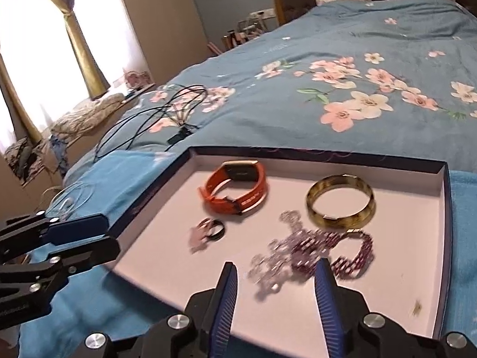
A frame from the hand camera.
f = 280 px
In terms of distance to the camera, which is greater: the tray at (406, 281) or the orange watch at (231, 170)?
The orange watch

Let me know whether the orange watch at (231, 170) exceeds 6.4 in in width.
No

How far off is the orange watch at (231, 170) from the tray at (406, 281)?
206 mm

